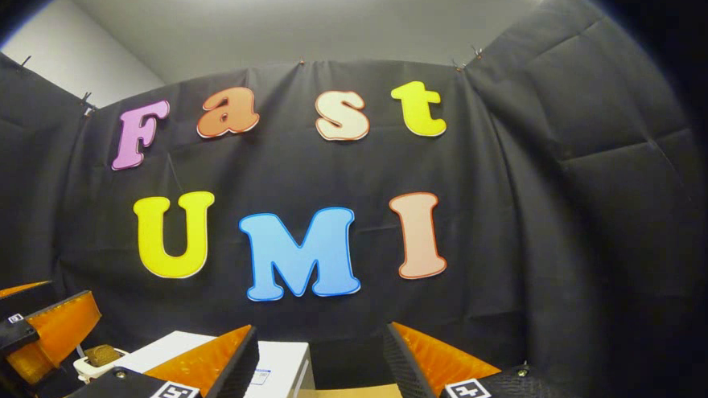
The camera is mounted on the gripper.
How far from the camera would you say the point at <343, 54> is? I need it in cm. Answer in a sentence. The camera sees the point at <343, 54> at a depth of 183 centimetres.
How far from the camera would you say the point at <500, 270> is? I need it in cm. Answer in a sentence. The camera sees the point at <500, 270> at a depth of 69 centimetres.
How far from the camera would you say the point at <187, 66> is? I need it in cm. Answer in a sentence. The camera sees the point at <187, 66> at a depth of 167 centimetres.
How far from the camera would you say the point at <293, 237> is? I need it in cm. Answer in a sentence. The camera sees the point at <293, 237> at a depth of 71 centimetres.
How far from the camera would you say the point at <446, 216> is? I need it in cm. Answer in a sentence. The camera sees the point at <446, 216> at a depth of 78 centimetres.
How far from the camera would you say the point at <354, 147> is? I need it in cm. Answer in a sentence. The camera sees the point at <354, 147> at a depth of 81 centimetres.
